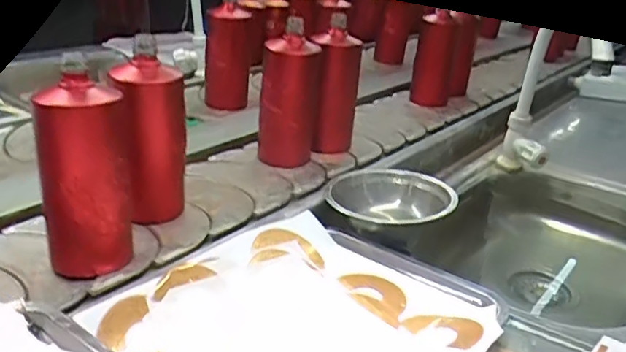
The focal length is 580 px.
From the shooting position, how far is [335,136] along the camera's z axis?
952 millimetres

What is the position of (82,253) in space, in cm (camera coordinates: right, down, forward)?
(-23.0, 7.7, 58.3)

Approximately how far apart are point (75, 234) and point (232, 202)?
234mm

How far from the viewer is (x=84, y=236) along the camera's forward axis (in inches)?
22.66

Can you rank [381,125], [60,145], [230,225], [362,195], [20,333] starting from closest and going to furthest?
[20,333], [60,145], [230,225], [362,195], [381,125]

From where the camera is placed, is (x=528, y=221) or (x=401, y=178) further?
(x=528, y=221)

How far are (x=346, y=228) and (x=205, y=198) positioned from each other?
19.3 centimetres

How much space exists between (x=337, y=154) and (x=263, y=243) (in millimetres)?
318

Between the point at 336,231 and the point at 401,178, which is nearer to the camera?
the point at 336,231

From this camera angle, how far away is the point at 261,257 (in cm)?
65.7

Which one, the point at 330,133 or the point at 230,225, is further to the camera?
the point at 330,133

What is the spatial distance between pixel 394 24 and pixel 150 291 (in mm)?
1177

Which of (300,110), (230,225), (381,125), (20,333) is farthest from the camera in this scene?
(381,125)

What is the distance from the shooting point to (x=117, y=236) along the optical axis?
23.34 inches

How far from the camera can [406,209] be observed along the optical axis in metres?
0.812

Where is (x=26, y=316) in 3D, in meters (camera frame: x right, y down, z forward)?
(-0.234, 0.115, 0.479)

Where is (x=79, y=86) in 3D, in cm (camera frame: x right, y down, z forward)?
(-22.4, -8.6, 56.3)

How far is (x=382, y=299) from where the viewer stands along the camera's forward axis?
0.619 metres

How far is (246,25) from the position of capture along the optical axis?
109.1 cm

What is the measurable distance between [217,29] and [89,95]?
604mm

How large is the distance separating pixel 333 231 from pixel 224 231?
0.135 m

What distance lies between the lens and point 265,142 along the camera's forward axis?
0.919 m

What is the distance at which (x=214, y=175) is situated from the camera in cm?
85.5
